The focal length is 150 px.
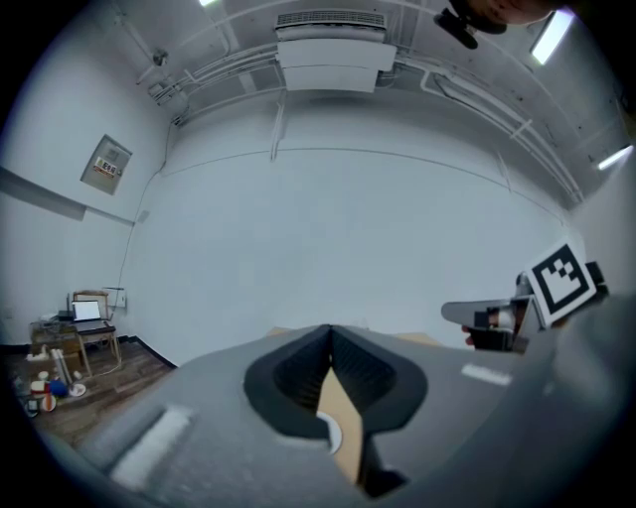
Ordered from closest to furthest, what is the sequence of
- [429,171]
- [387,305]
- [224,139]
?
[387,305] → [429,171] → [224,139]

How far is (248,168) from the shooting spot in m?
1.026

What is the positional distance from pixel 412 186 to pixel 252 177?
1.184 m

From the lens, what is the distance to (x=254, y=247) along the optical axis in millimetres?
920

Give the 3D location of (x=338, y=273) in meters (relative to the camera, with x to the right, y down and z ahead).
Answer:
(0.099, 0.119, 0.868)

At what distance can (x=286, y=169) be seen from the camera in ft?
3.283

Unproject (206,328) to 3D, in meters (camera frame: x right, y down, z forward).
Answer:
(-0.820, 0.541, 0.843)

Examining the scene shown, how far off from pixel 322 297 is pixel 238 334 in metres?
0.617

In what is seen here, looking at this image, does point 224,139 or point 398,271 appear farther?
point 224,139

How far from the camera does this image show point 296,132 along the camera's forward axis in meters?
1.066

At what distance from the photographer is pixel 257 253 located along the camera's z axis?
2.994ft

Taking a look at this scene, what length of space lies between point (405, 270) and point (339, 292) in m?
0.433

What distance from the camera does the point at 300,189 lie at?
96.7 cm

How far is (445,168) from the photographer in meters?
0.937

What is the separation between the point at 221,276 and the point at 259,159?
94.0 centimetres

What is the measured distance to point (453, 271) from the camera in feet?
2.702

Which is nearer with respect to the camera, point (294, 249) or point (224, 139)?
point (294, 249)
